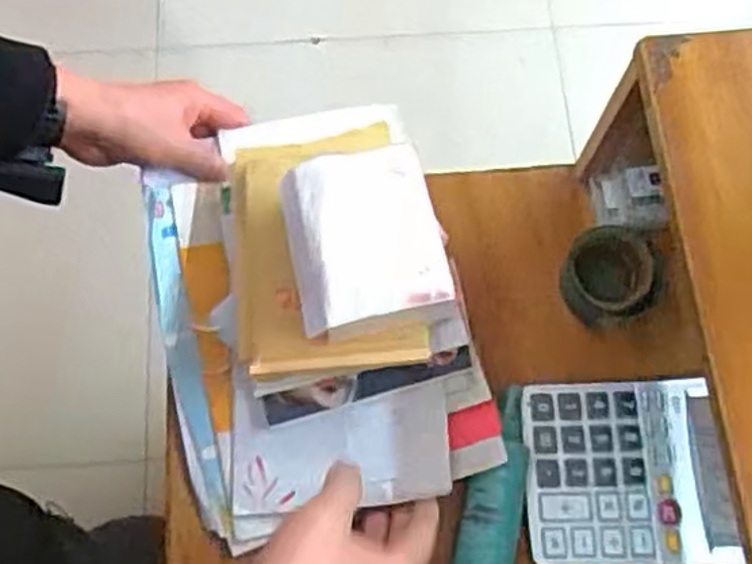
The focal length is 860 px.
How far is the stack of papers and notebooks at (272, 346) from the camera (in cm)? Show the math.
Edge pixels: (263, 122), (371, 506)
True size ≈ 29.6 cm
Apparent size = √((371 − 263)² + (506 − 122)²) = 399 px
Depth = focal length × true size ÷ apparent size = 860 × 29.6 ÷ 399 = 63.8 cm
